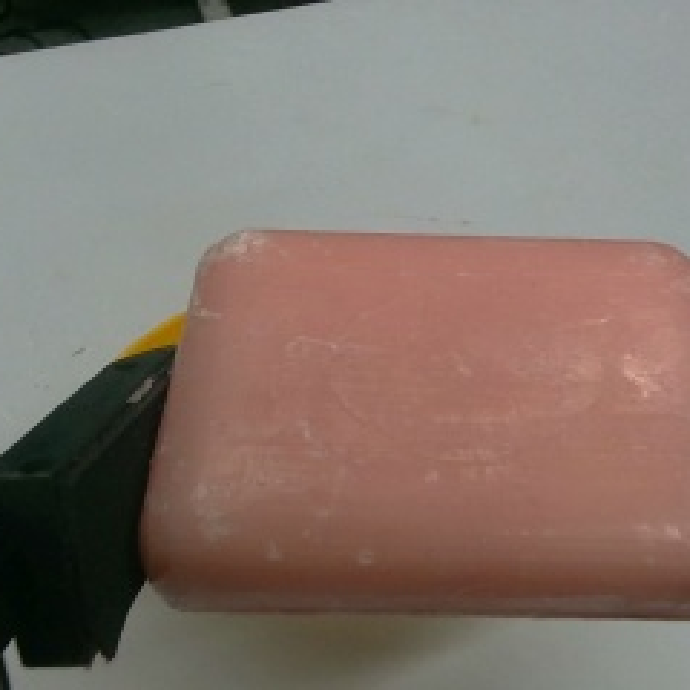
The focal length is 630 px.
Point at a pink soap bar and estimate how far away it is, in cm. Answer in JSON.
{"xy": [461, 441], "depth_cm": 7.3}
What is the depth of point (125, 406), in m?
0.075
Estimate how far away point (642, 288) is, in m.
0.085
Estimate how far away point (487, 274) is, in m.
0.086
